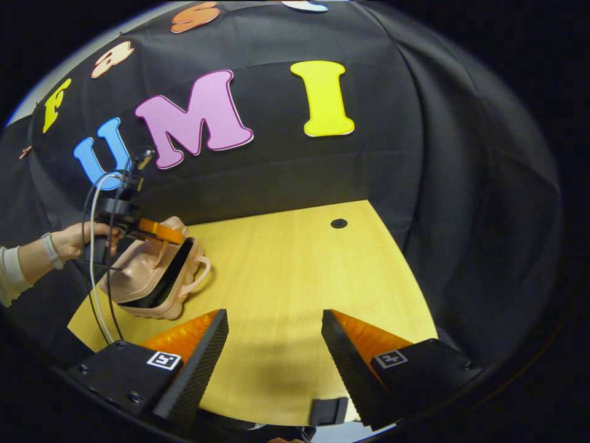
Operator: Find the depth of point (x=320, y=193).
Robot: 68 centimetres
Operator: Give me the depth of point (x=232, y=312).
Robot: 38 centimetres
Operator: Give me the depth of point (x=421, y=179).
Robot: 65 centimetres
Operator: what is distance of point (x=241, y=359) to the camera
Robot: 27 centimetres
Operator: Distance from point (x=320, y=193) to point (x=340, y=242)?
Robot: 23 centimetres
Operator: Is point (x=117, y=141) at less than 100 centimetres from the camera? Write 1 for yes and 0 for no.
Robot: 1
